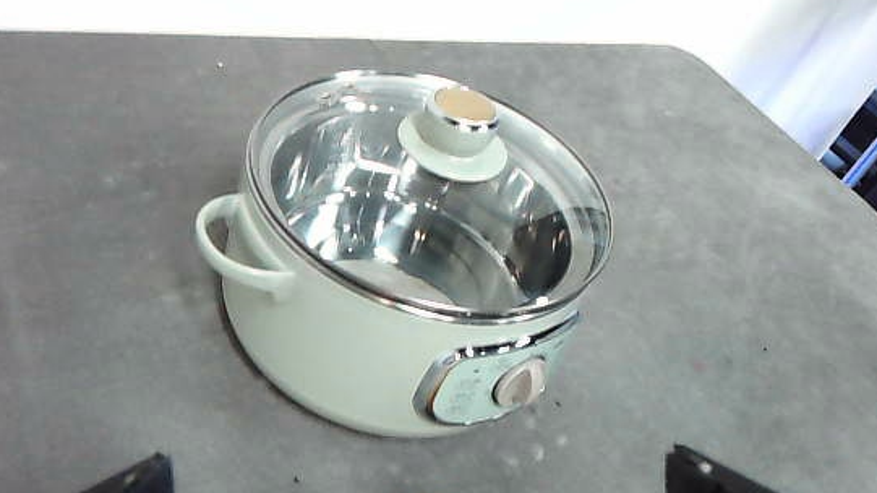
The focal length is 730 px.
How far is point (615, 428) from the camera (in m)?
0.57
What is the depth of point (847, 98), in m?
1.55
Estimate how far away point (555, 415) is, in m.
0.56
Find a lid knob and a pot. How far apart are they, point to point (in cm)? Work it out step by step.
Lid knob: pixel (449, 137), depth ≈ 43.3 cm
Pot: pixel (417, 244), depth ≈ 57.5 cm
Offset in the image plane ≈ 5.1 cm
Depth offset = 57.5 - 43.3 = 14.2 cm
Total distance = √(offset in the image plane² + depth offset²) = √(5.1² + 14.2²) = 15.1 cm
